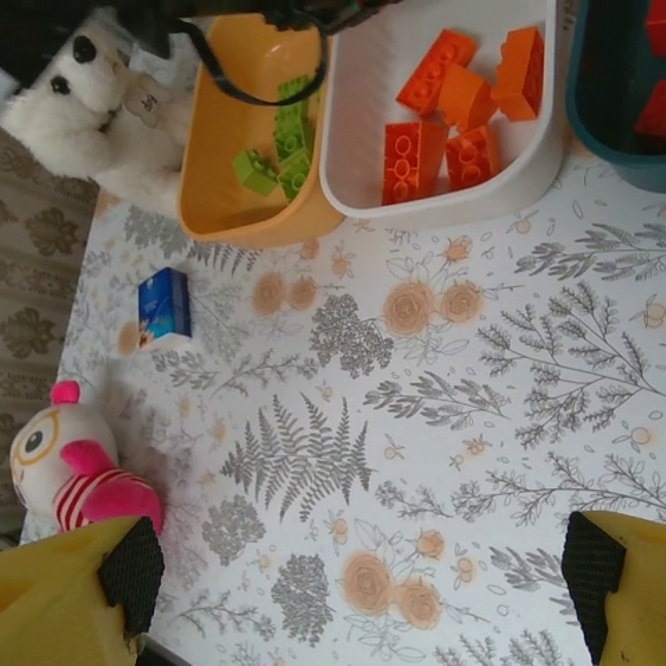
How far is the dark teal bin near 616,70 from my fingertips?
approximately 33 centimeters

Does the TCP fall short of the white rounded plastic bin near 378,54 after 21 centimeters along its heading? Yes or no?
yes

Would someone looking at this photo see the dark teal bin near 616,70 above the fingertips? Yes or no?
yes

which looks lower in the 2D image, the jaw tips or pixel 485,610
pixel 485,610

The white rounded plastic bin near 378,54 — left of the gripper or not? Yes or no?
no

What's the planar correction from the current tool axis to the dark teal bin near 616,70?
right: 16 centimeters / up: 8 centimeters

